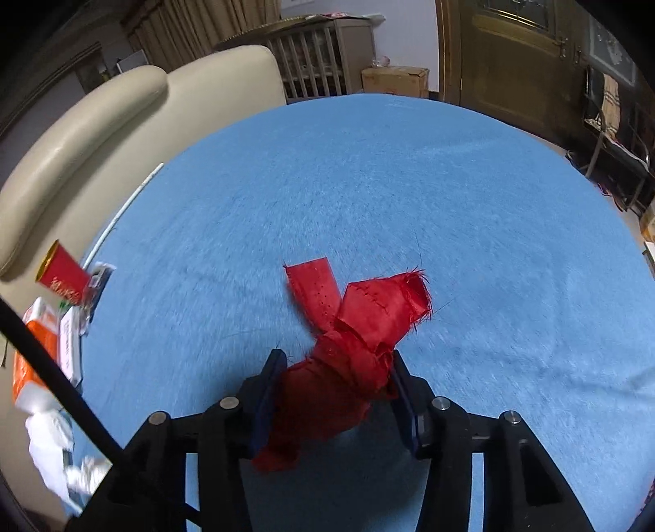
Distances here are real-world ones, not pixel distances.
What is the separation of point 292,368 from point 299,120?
36.8 cm

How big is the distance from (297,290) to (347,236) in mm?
72

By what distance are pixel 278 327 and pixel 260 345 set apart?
16mm

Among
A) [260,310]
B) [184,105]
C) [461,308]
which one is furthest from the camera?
[184,105]

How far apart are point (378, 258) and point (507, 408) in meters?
0.127

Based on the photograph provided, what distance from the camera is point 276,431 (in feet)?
0.284

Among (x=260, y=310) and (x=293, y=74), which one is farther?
(x=293, y=74)

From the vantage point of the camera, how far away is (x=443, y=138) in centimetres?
24.2

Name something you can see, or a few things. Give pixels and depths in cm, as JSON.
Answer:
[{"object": "crumpled red ribbon scrap", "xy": [355, 348], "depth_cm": 9.4}]

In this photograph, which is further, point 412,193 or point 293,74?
point 293,74

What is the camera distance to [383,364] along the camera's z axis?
0.308 feet

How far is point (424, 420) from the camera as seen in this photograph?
6.5cm

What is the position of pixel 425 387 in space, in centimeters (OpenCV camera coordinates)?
(3.4, 3.6, 8.0)

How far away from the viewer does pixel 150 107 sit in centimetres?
29.4

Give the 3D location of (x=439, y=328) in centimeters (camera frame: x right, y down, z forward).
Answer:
(6.3, 2.4, 13.4)

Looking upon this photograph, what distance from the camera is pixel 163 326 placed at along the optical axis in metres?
0.168

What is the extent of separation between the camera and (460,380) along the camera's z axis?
4.60 inches

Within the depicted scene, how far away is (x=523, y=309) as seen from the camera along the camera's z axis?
0.419ft
